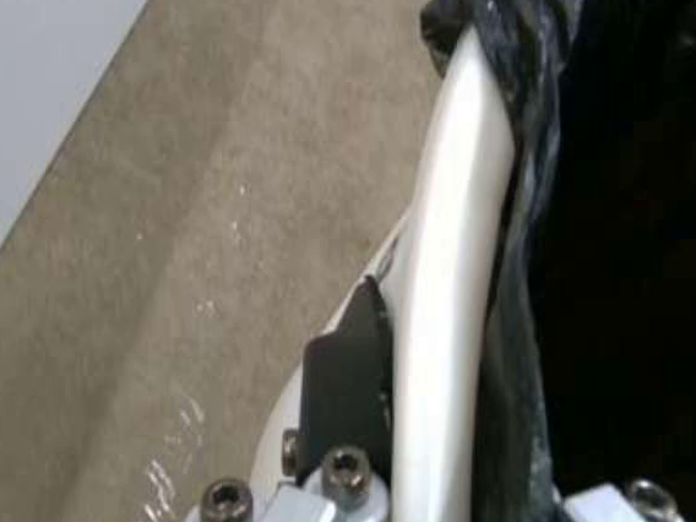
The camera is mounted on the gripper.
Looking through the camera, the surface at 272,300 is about 65 cm away.
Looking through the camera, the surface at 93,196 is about 64 cm away.
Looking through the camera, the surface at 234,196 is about 70 cm away.
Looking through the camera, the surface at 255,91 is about 78 cm away.
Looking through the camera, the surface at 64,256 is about 60 cm away.
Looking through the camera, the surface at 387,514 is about 9 cm away.
